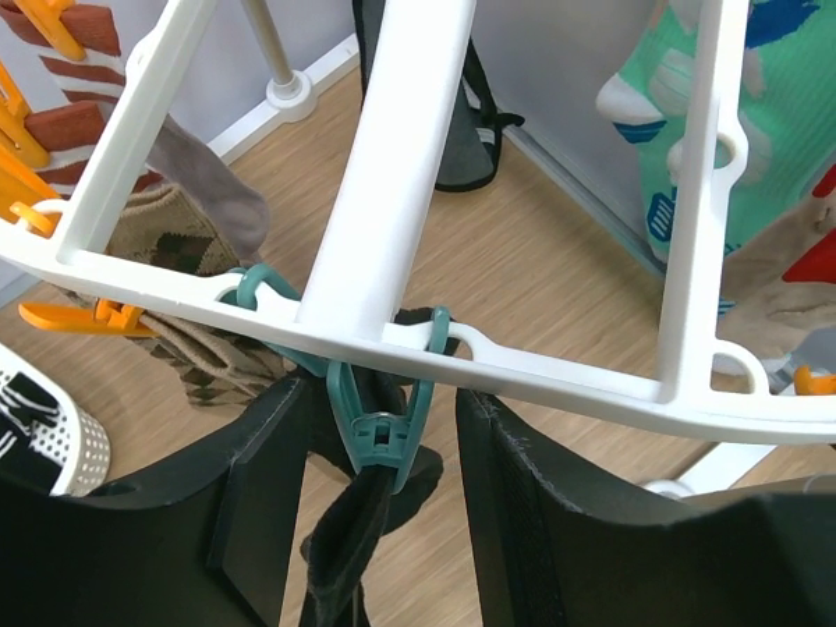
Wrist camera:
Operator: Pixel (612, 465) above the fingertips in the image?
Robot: no
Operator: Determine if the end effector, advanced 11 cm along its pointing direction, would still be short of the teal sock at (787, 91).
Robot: yes
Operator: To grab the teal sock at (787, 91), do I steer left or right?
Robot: right
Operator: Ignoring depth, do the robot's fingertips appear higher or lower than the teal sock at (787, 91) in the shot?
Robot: lower
